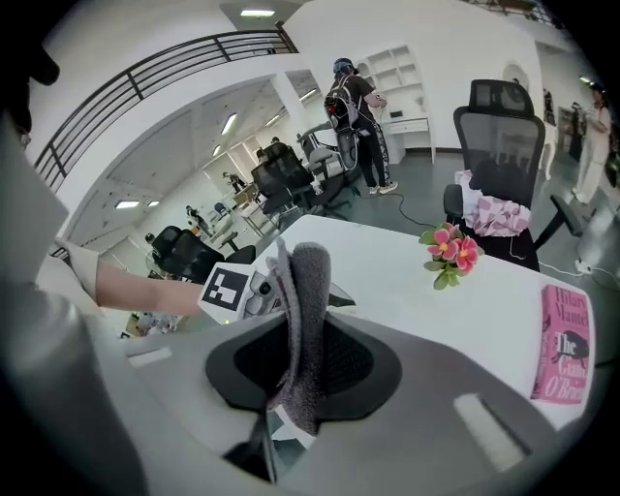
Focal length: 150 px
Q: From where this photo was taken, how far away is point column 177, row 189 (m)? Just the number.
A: 3.903
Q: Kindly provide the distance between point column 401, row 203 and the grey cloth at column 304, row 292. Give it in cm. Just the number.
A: 191.4
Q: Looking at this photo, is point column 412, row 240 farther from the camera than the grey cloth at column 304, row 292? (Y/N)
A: Y
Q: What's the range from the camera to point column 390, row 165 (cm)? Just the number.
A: 227.8
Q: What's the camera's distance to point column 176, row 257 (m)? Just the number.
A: 1.141
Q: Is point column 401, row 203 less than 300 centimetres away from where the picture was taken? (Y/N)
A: Y
